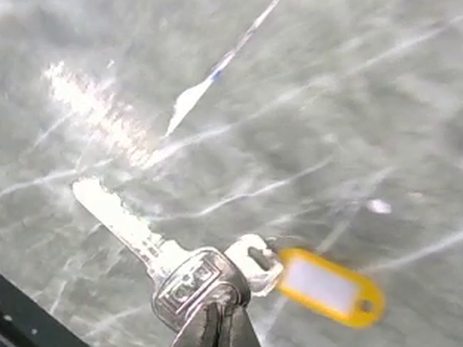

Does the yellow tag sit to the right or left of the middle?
Right.
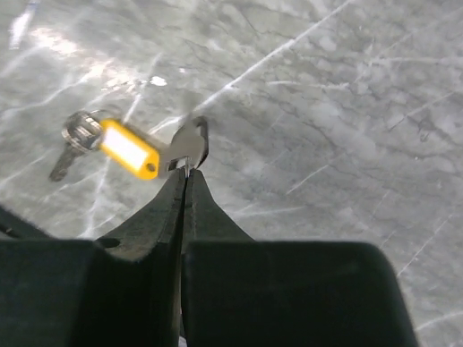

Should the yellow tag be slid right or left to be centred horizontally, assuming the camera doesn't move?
Right.
